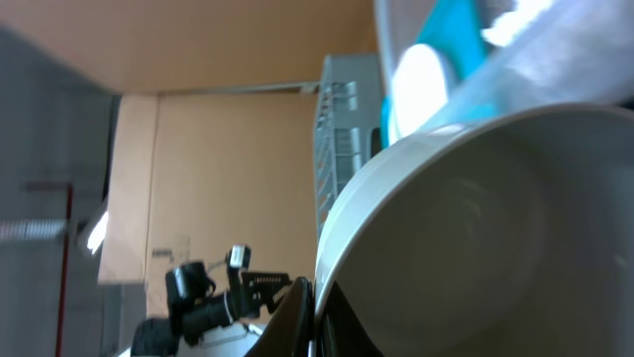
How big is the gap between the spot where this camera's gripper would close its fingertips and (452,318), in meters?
0.080

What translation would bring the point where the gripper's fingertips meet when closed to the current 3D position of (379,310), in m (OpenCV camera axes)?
(0.028, 0.021, 0.040)

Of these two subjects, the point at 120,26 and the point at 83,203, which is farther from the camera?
the point at 83,203

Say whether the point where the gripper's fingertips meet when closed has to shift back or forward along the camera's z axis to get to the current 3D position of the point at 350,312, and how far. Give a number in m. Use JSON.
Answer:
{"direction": "back", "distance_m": 0.024}

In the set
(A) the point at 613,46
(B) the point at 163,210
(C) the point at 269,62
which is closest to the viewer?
(A) the point at 613,46

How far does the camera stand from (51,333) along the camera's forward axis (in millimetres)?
2347

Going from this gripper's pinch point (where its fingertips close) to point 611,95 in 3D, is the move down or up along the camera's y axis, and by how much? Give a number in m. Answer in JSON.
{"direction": "up", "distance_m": 0.078}

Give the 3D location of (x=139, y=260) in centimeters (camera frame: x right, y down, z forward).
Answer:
(-61.2, 29.0, 111.6)

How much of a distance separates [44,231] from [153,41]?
2.440 m

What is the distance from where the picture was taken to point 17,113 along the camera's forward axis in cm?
225.6

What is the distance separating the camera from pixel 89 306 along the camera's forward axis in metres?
2.421

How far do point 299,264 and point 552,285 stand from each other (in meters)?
1.086

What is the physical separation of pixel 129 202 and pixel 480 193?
1234mm

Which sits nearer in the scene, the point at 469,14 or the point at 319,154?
the point at 469,14

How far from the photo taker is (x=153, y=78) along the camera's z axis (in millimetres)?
895

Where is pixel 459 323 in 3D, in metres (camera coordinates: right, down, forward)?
(0.063, 0.064, 0.140)

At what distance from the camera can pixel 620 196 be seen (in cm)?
10.9

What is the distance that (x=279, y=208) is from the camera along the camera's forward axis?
119.8cm

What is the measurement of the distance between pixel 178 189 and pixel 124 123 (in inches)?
12.16

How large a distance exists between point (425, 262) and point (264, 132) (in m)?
1.134

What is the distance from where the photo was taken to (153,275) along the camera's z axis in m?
1.102

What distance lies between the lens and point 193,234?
45.10 inches

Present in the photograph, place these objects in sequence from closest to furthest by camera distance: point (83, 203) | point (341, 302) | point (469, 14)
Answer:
point (341, 302) < point (469, 14) < point (83, 203)

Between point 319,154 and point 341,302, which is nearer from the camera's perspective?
point 341,302

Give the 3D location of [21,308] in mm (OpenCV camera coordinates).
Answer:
(-2077, 932, 2262)

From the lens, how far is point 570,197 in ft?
0.394

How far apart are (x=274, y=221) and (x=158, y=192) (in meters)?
0.428
